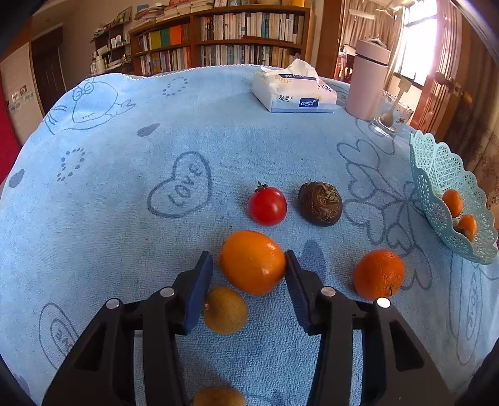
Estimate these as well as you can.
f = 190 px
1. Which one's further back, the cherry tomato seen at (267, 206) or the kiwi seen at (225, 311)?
The cherry tomato
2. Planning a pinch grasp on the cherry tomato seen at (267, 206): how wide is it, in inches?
1.2 inches
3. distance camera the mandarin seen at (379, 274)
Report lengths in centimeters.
9.4 centimeters
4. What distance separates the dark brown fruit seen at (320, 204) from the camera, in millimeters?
140 millimeters
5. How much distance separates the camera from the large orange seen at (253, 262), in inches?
3.9 inches
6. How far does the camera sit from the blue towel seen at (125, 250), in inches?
4.9 inches
